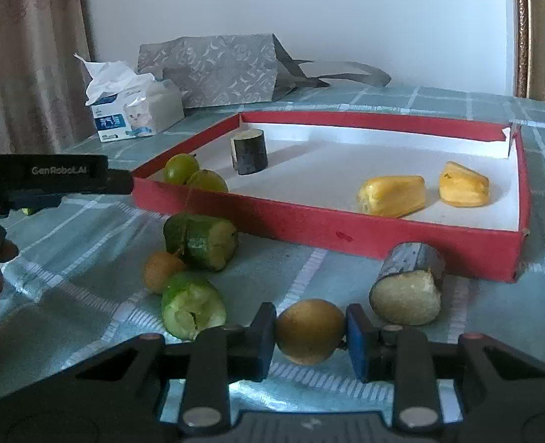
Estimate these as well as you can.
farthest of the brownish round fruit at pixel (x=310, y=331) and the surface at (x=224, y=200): the surface at (x=224, y=200)
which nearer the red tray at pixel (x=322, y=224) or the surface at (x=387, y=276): the surface at (x=387, y=276)
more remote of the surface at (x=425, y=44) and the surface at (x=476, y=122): the surface at (x=425, y=44)
